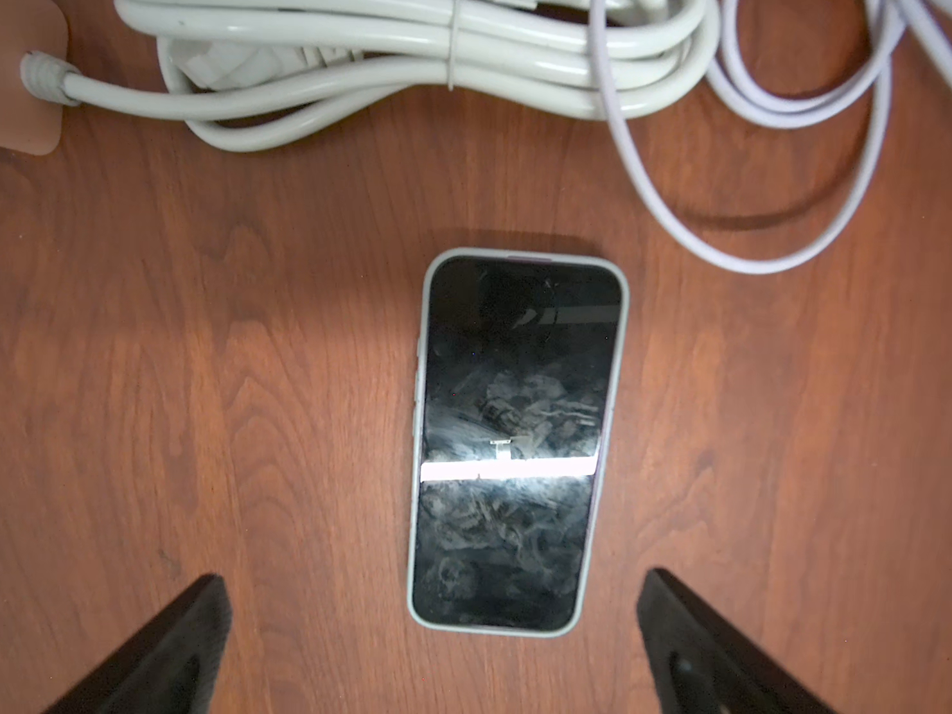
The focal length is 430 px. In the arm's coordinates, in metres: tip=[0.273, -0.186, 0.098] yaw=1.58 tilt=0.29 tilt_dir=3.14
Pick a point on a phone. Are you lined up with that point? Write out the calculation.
Phone: pixel (522, 316)
Spot straight below the gripper: (437, 444)
Gap right in the picture ~ 0.030 m
Gap up in the picture ~ 0.047 m
Picture right, in the arm's axes = (cos(yaw), sin(yaw)) = (cos(1.58), sin(1.58)) = (-0.009, 1.000)
Picture up, in the arm's axes = (-sin(yaw), cos(yaw)) = (-1.000, -0.009)
Move = gap right * picture right + gap up * picture up = 0.030 * (-0.009, 1.000) + 0.047 * (-1.000, -0.009) = (-0.047, 0.030) m
Goal = tip + move = (0.273, -0.186) + (-0.047, 0.030) = (0.226, -0.156) m
Distance to move = sqrt((-0.047)**2 + 0.030**2) = 0.056 m
Lined up (within 0.02 m)? 0.056 >= 0.02, so no
